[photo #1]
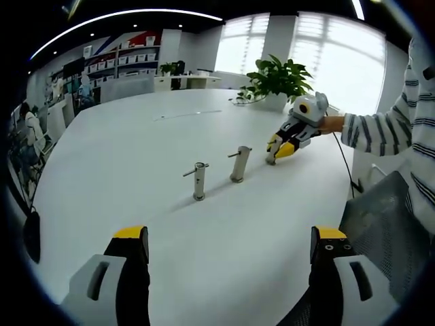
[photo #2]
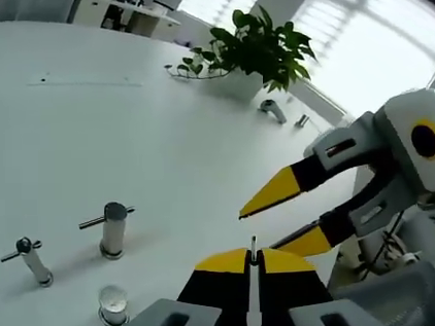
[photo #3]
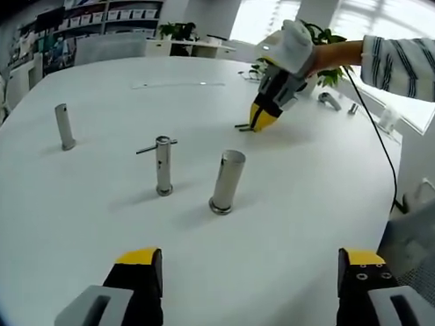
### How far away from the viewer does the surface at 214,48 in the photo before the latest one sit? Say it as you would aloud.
sixty-nine centimetres

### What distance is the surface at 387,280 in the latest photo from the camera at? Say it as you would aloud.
five centimetres

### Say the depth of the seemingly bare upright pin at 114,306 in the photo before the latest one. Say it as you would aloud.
ten centimetres

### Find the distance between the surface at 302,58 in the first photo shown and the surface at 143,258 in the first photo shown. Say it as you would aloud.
two hundred eighty-six centimetres

